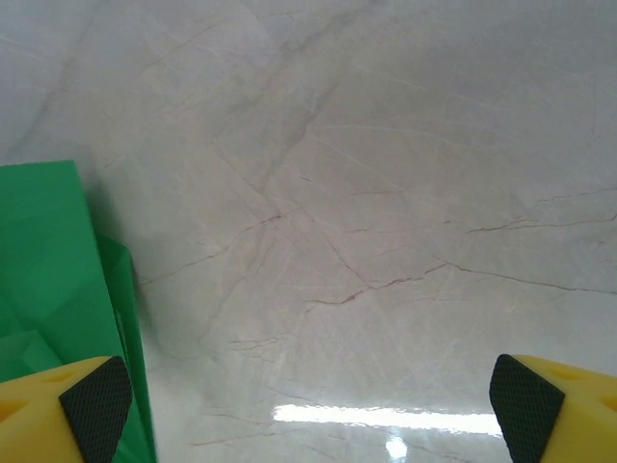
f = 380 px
> What is the distance between the camera and the spot at 501,188, in m? No need to be exact.
The camera is 0.15 m from the spot at 501,188.
> Tell me the distance from the viewpoint to the spot at 356,241. Answer in m. No need to be exact.
Estimated at 0.18 m.
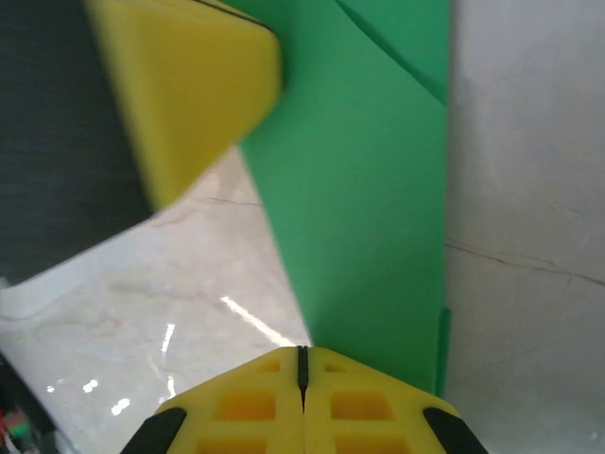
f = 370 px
> What is the distance between the camera and the spot at 77,324, in m? No need to be exact.
The camera is 0.20 m from the spot at 77,324.
> Tell me the distance from the viewpoint to the spot at 233,364. Answer in m. No need to be exact.
Estimated at 0.13 m.
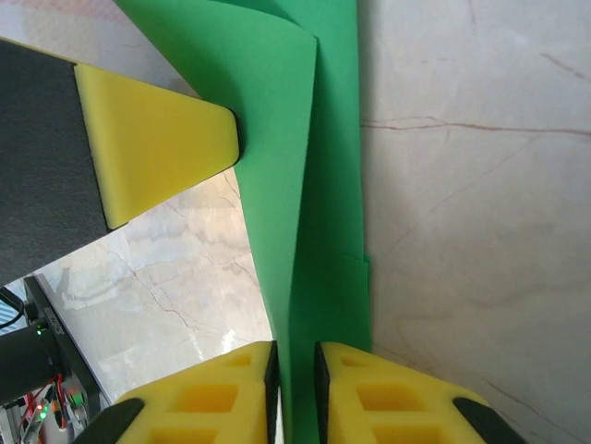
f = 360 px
> What is the distance between the camera and the spot at 162,176, in m? No need to be exact.
The camera is 0.08 m from the spot at 162,176.
> Tell me the distance from the viewpoint to the spot at 225,376. Answer in m. No need to be exact.
Estimated at 0.07 m.
